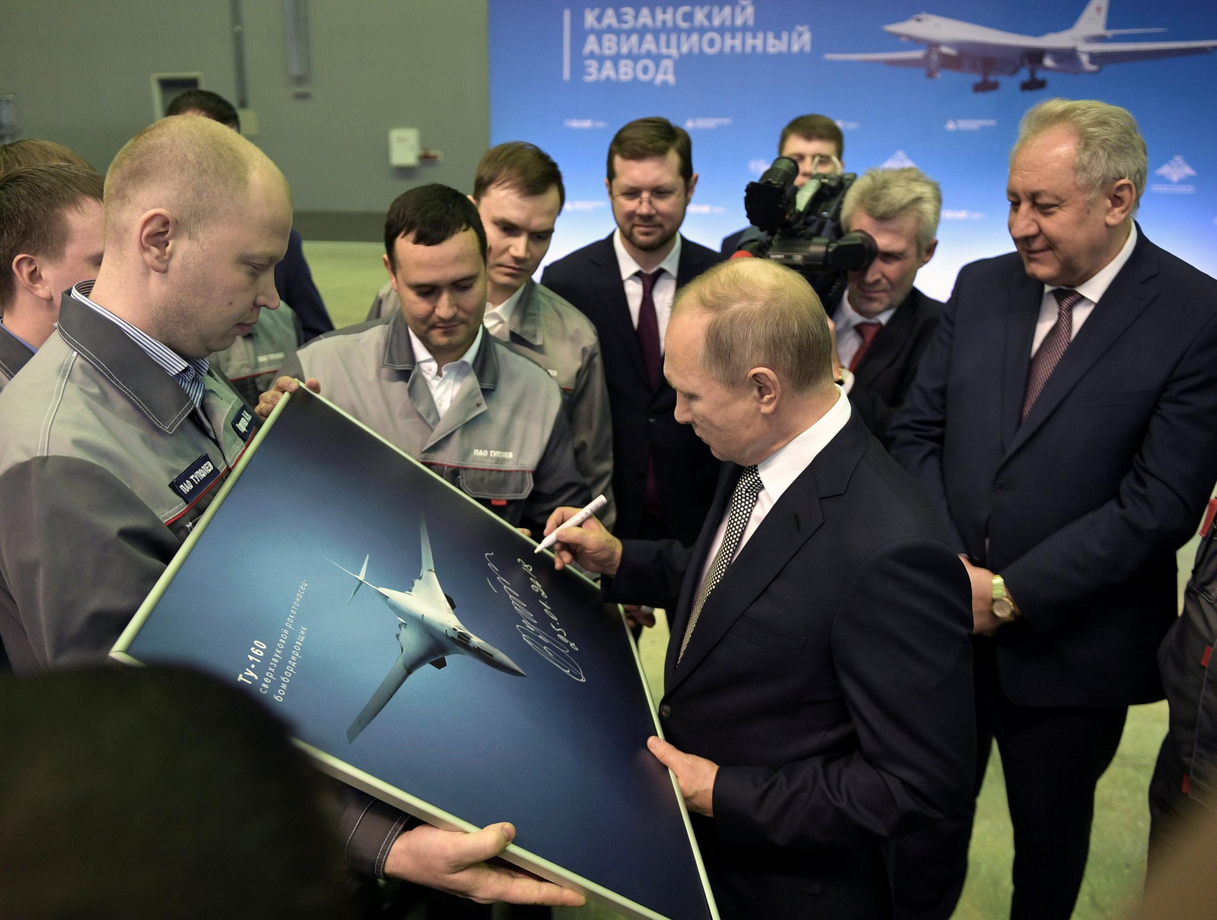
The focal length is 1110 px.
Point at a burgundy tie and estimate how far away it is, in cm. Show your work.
Pixel: (1052, 346)
Edges: (1023, 418), (1072, 291)
Size in pixels = sqrt((1072 - 1023)^2 + (418 - 291)^2) = 136 px
True size: about 19.6 cm
Depth = focal length * true size / size in pixels = 1110 * 19.6 / 136 = 160.0 cm
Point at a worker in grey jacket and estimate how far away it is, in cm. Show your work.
Pixel: (532, 306)
Edges: (488, 152), (612, 521)
Size in pixels = sqrt((612 - 488)^2 + (521 - 152)^2) = 389 px
True size: about 66.4 cm
Depth = focal length * true size / size in pixels = 1110 * 66.4 / 389 = 189.5 cm
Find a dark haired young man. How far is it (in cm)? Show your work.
Pixel: (640, 323)
Edges: (633, 122), (655, 538)
Size in pixels = sqrt((655 - 633)^2 + (538 - 122)^2) = 417 px
True size: about 76.9 cm
Depth = focal length * true size / size in pixels = 1110 * 76.9 / 417 = 204.7 cm
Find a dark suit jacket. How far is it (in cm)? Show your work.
Pixel: (638, 396)
Edges: (597, 243), (682, 542)
Size in pixels = sqrt((682 - 597)^2 + (542 - 243)^2) = 311 px
True size: about 57.2 cm
Depth = focal length * true size / size in pixels = 1110 * 57.2 / 311 = 204.2 cm
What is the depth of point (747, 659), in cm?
124.0
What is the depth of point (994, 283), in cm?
170.4
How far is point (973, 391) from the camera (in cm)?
166.1
